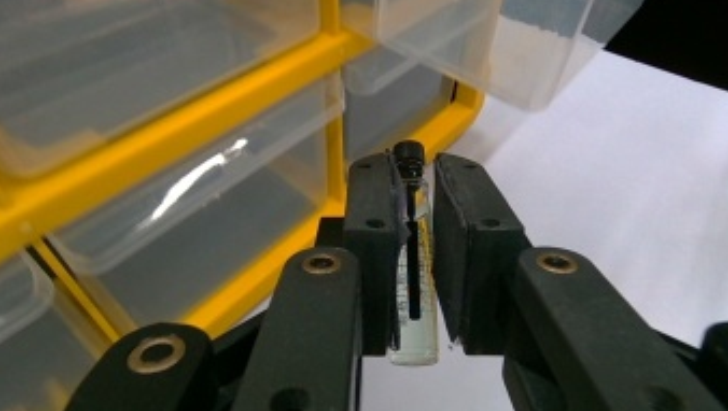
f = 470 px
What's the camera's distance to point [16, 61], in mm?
112 mm
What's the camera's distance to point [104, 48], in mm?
126 mm
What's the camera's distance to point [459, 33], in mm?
159 mm
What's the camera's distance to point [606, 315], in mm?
62 mm
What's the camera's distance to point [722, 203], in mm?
293 mm
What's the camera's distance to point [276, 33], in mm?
165 mm
